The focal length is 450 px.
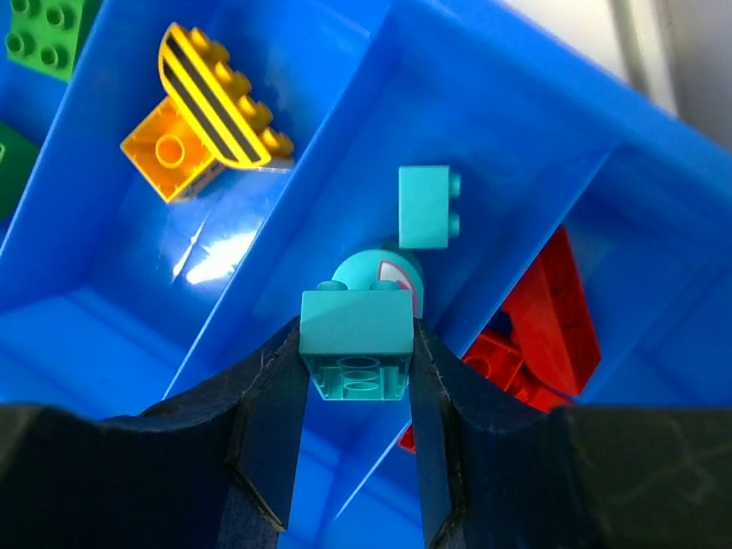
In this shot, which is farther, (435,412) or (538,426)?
(435,412)

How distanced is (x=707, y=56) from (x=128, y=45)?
0.24 m

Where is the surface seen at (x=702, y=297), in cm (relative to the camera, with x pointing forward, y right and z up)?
(18.6, 13.7, -1.1)

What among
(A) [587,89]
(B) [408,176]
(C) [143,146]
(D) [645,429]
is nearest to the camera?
(D) [645,429]

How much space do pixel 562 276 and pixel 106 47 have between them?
191mm

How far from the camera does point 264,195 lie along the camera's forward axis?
0.694 feet

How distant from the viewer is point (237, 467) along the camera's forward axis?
6.8 cm

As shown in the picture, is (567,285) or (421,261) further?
(421,261)

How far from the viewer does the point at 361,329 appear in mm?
124

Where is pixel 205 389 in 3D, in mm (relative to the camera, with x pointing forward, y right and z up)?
(87, -33, -23)

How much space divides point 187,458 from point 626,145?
13.1 cm

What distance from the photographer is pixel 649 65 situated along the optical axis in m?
0.20

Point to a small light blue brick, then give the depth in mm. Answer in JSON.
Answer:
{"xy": [429, 206], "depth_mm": 173}

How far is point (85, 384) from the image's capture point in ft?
0.58

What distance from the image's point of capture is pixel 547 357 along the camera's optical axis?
7.10 inches

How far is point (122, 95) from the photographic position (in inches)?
6.96

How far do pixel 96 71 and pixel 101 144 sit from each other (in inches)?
1.29

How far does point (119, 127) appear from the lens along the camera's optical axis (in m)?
0.19
